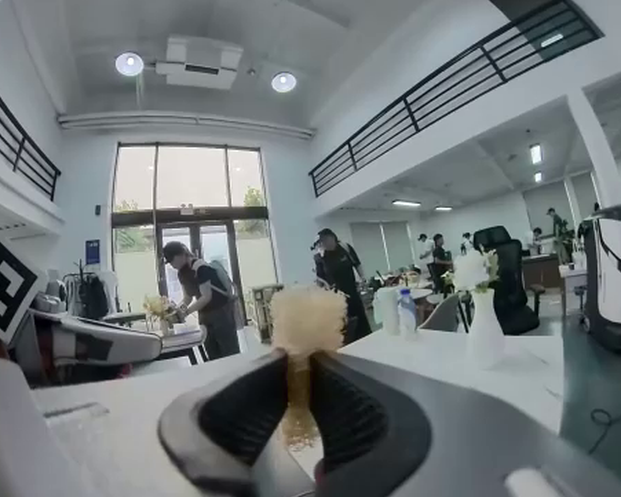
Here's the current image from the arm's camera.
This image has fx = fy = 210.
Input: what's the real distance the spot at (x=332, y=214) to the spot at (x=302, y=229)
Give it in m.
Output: roughly 1.19m
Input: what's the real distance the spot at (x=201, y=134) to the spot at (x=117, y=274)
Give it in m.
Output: roughly 3.87m
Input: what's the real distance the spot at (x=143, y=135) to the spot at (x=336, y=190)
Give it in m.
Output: roughly 4.98m
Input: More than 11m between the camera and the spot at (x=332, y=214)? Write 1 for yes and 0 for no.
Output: 0
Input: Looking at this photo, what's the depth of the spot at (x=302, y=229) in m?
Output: roughly 5.45m
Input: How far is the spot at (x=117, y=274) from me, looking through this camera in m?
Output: roughly 3.19m
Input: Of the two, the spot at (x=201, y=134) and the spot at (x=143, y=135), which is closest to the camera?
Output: the spot at (x=143, y=135)
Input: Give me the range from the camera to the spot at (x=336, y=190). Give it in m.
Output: roughly 5.18m
